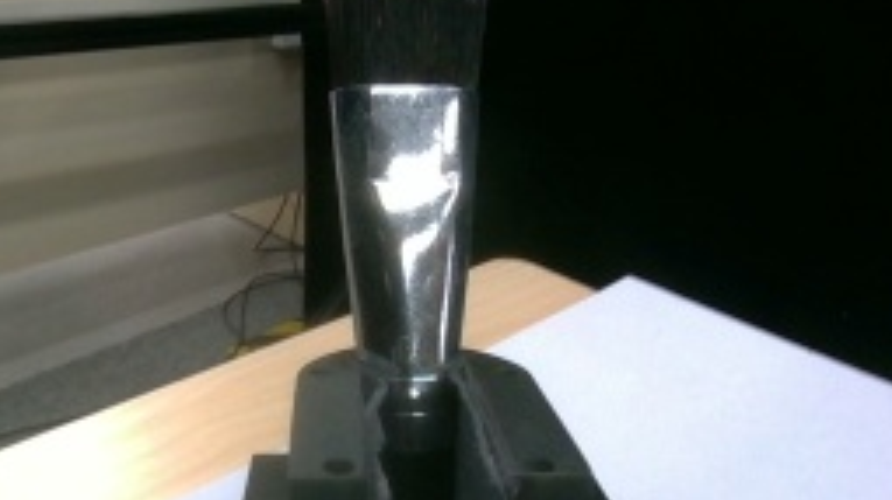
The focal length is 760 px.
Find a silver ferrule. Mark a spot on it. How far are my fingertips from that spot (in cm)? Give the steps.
Where the fingertips would meet: pixel (401, 418), depth ≈ 11.4 cm
Silver ferrule: pixel (404, 124), depth ≈ 8.2 cm
Forward = object depth - fingertip depth = 8.2 - 11.4 = -3.2 cm
Right of the fingertips ≈ -0.2 cm
Down from the fingertips ≈ -3.4 cm
Total distance = sqrt(forward^2 + right^2 + down^2) = sqrt((-3.2)^2 + (-0.2)^2 + (-3.4)^2) = 4.7 cm
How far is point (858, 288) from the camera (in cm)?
85.0
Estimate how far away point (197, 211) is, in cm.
165.0
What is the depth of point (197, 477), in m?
0.361
